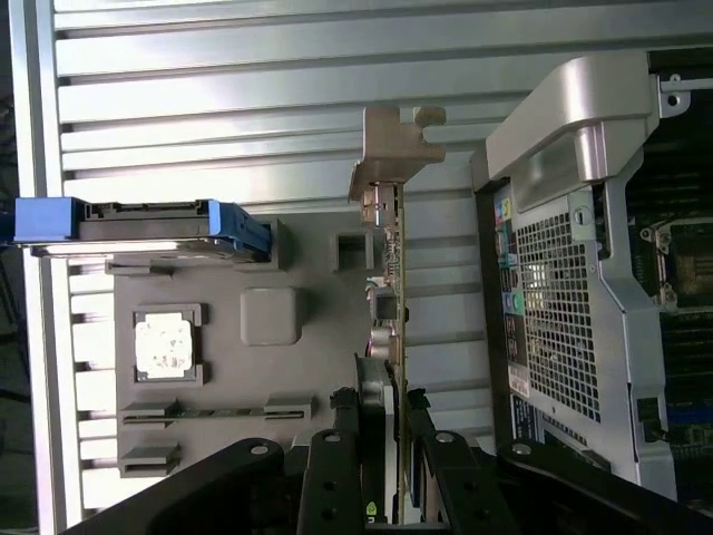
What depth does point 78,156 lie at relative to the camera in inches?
14.56

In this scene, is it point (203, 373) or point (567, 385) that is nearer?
point (567, 385)

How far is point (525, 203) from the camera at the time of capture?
0.963 feet

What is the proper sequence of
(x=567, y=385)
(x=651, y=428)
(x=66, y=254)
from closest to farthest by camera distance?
(x=651, y=428) → (x=66, y=254) → (x=567, y=385)

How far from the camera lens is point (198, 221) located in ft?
0.68

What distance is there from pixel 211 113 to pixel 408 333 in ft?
0.82

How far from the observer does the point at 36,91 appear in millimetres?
373

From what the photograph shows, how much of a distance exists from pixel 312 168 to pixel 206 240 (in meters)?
0.18

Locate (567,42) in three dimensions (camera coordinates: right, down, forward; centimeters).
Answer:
(18.2, -19.7, 37.2)

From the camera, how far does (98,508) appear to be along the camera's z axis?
0.36 m

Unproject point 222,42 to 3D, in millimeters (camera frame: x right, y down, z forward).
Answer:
(-114, -196, 372)

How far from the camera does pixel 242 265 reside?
0.32m

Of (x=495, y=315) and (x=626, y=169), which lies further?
(x=495, y=315)

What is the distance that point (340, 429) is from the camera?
4.50 inches

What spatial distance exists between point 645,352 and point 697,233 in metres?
0.22

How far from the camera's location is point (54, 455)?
361 millimetres

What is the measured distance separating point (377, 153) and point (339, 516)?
93 mm
